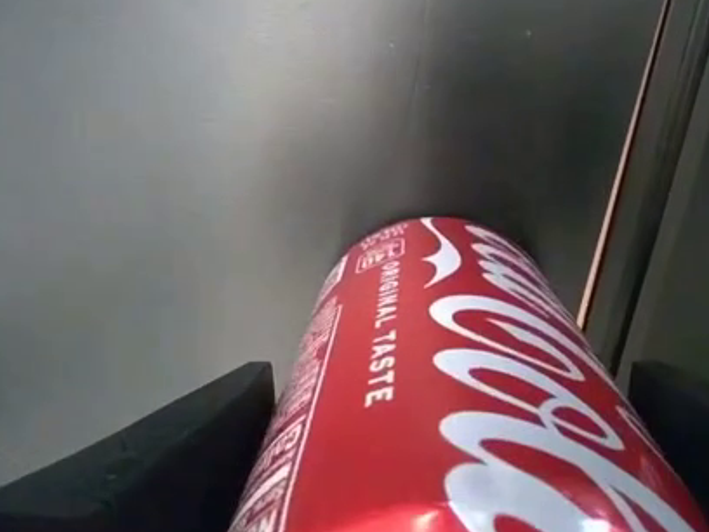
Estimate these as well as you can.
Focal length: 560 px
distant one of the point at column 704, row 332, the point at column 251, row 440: The point at column 704, row 332
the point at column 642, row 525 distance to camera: 2 in
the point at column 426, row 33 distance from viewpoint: 5 in
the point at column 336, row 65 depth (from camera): 6 in
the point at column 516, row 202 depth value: 6 in
